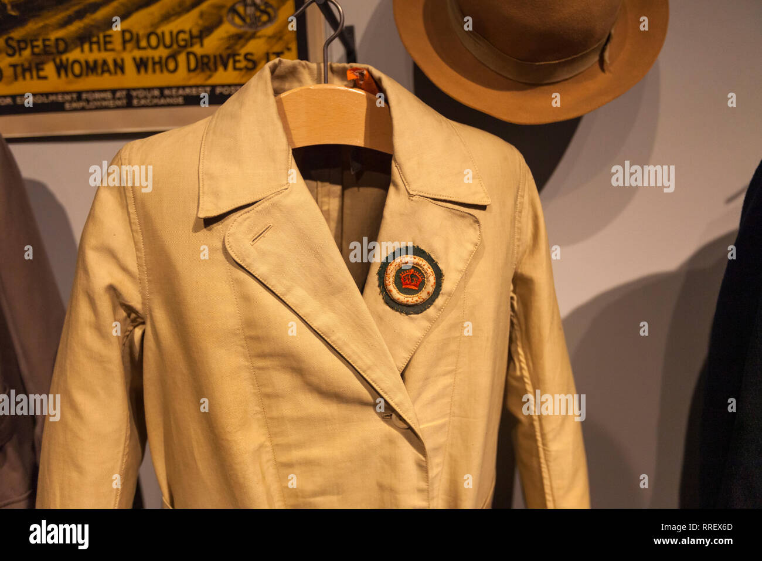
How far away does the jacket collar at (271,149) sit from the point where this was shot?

75.5 cm

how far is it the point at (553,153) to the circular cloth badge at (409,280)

36.3 cm

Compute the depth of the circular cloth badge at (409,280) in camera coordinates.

76.3 cm

